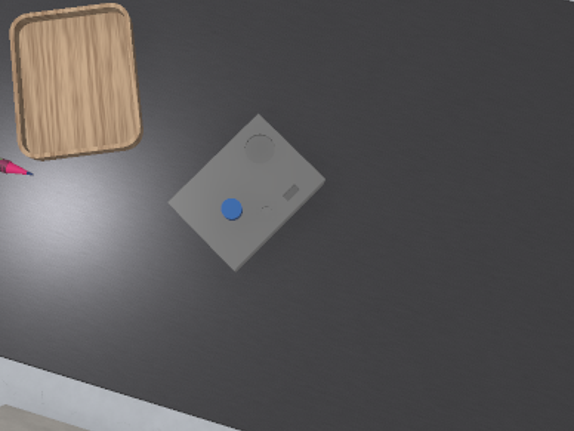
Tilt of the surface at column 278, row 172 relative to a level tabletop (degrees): 0 deg
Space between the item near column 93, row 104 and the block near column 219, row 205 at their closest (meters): 0.079 m
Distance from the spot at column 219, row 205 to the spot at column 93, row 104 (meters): 0.194 m
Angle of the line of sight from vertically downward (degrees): 5 deg
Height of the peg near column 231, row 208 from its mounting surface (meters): 0.023 m
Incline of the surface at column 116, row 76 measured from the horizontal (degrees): 0 deg
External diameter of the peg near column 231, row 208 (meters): 0.021 m
